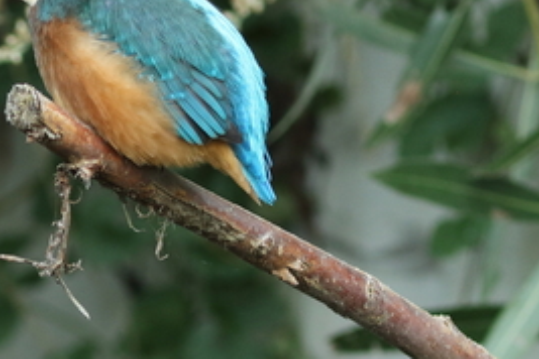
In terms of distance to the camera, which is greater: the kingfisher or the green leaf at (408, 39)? the green leaf
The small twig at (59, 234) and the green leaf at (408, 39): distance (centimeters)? 30.9 centimetres
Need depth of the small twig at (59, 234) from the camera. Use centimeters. 53.2 centimetres
